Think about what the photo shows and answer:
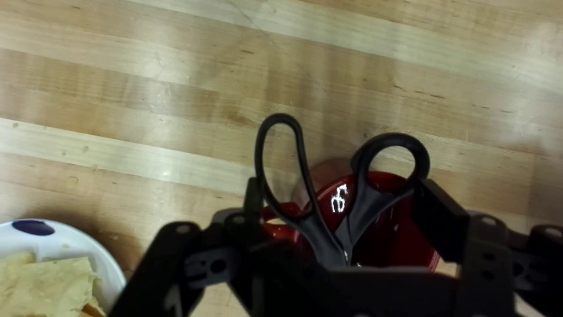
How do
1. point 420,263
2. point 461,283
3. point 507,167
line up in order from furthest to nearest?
point 507,167, point 420,263, point 461,283

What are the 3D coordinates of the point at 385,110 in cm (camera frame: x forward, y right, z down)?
(26.1, 8.3, -3.9)

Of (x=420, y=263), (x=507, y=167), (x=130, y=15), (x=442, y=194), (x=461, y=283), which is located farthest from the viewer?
(x=507, y=167)

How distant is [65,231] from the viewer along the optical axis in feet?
0.823

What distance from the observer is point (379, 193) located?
17.9 cm

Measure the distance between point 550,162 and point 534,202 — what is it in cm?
3.7

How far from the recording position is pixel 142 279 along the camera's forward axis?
0.283 feet

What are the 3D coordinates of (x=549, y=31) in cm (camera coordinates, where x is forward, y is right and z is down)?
(25.6, 21.2, -10.1)

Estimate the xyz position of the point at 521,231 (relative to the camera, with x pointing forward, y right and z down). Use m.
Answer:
(0.286, 0.212, 0.064)

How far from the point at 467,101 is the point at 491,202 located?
92 millimetres

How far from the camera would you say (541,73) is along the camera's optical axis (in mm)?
262

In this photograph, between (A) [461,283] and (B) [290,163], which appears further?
(B) [290,163]

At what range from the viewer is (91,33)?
0.242 meters

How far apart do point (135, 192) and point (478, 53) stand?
0.298m

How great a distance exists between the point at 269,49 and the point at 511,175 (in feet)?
0.753

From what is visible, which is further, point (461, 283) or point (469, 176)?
point (469, 176)

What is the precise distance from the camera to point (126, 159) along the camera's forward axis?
0.260 metres

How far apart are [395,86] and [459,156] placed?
8.2cm

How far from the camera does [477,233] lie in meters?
0.108

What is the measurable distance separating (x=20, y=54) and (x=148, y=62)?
94 mm

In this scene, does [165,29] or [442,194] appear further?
[165,29]

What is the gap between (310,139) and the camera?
26.3 cm

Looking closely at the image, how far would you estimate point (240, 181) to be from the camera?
10.50 inches
